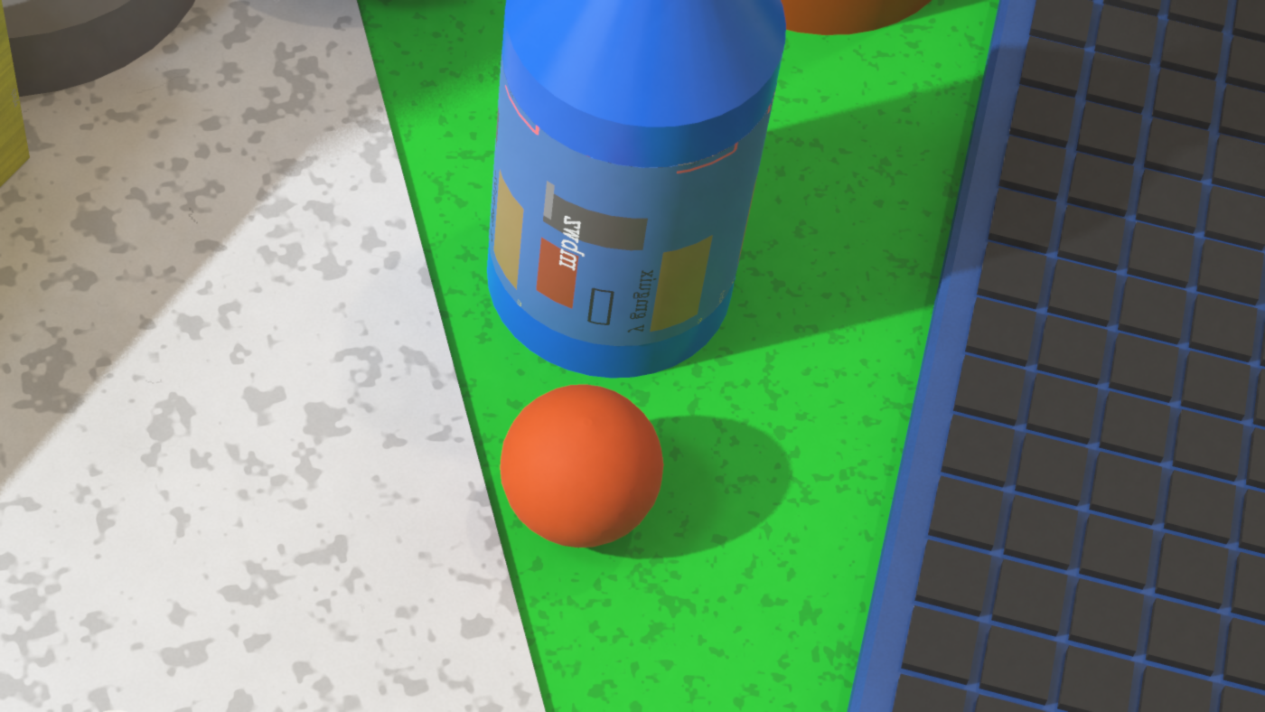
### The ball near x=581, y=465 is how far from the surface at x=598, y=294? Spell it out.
Five centimetres

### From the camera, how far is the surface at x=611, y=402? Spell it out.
Fifty-nine centimetres

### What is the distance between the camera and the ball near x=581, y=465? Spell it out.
Fifty-eight centimetres

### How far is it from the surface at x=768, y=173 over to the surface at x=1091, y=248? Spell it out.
Nine centimetres

